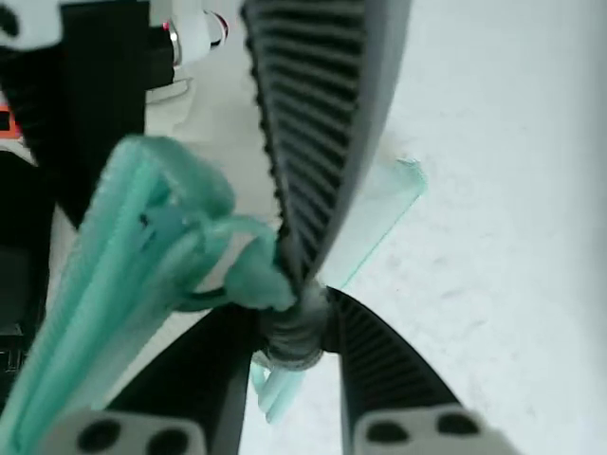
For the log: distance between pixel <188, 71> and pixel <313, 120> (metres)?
0.265

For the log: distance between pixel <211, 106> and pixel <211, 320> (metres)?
0.233

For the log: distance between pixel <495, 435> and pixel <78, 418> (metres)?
0.071

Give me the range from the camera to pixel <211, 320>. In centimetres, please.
10.9

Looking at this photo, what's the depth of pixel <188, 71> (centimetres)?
30.6

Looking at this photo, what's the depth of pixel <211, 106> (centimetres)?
30.8

